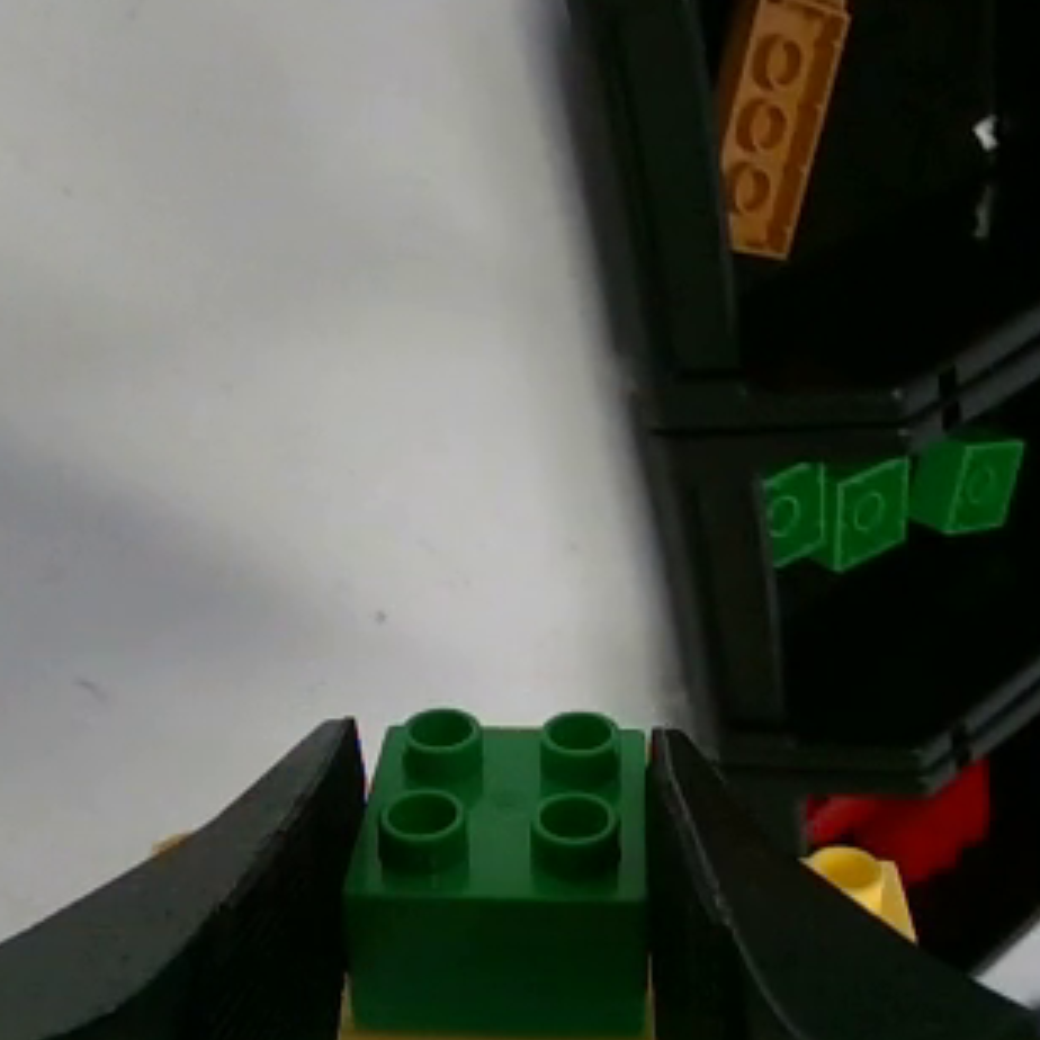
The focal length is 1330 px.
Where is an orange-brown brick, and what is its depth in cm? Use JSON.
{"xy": [778, 62], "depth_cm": 33.9}
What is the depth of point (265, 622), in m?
0.328
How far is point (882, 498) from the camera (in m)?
0.426
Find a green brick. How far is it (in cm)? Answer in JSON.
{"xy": [501, 855], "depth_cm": 13.8}
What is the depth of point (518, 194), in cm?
32.8
